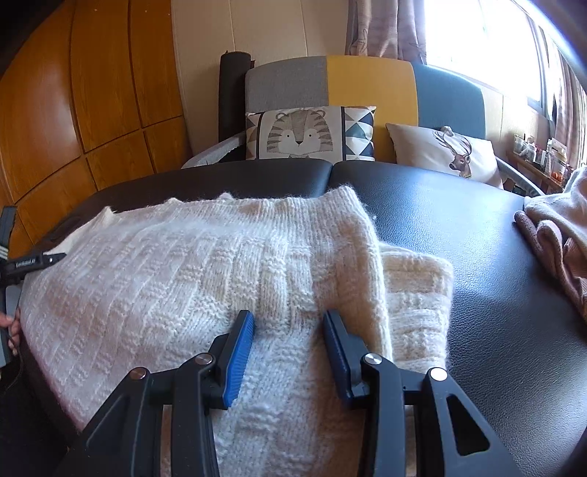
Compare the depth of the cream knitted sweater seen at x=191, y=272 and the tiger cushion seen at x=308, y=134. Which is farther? I think the tiger cushion.
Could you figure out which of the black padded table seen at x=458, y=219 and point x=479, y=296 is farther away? Farther: the black padded table seen at x=458, y=219
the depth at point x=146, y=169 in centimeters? Somewhere near 95.1 cm.
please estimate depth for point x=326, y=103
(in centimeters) Somewhere near 75.6 cm.
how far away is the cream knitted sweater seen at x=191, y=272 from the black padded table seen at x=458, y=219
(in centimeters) Close to 29.8 cm.
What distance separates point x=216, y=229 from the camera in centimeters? 18.5 cm from the camera.
